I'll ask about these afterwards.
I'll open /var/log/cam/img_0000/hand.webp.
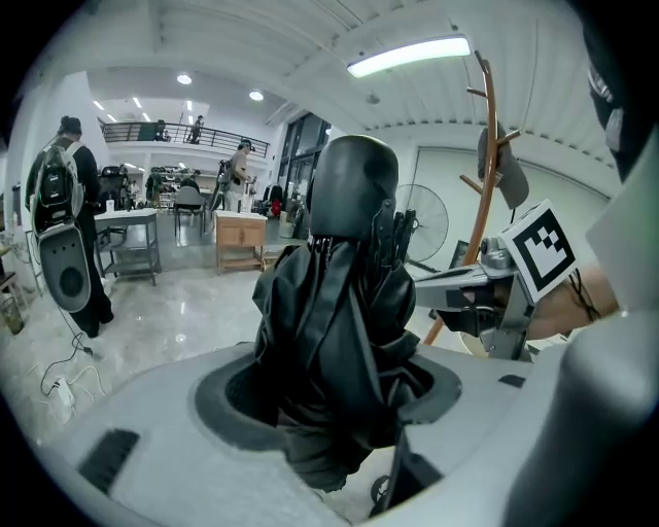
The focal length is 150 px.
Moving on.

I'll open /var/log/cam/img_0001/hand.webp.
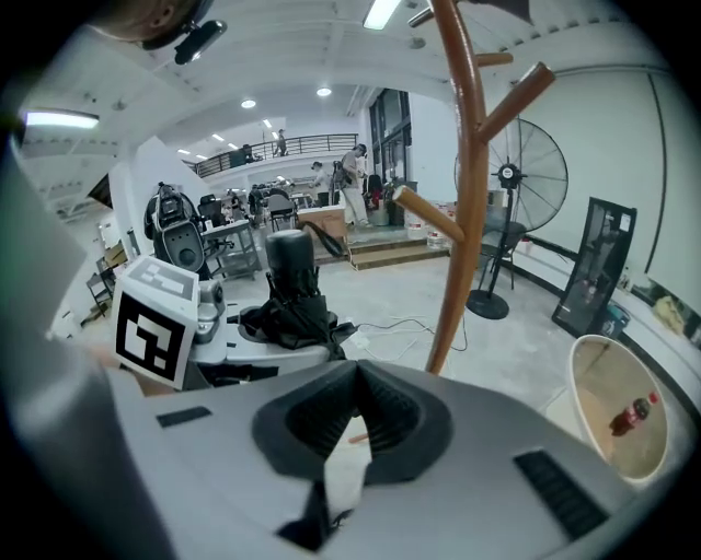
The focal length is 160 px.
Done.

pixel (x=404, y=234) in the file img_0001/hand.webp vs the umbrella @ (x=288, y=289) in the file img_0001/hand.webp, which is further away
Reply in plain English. Pixel (x=404, y=234) in the file img_0001/hand.webp is deeper.
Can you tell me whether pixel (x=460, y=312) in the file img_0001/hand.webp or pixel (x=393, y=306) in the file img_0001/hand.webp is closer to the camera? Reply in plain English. Pixel (x=460, y=312) in the file img_0001/hand.webp, I think.
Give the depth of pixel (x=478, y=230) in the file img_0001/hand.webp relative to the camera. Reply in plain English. Roughly 0.15 m from the viewpoint.
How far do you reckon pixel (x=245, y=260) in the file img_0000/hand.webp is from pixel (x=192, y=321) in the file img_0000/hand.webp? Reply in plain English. Around 1.20 m.
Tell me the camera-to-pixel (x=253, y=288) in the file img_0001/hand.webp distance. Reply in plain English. 1.86 m or so.
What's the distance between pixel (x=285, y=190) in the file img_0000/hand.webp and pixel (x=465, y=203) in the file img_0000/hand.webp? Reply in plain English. Looks like 5.90 m.
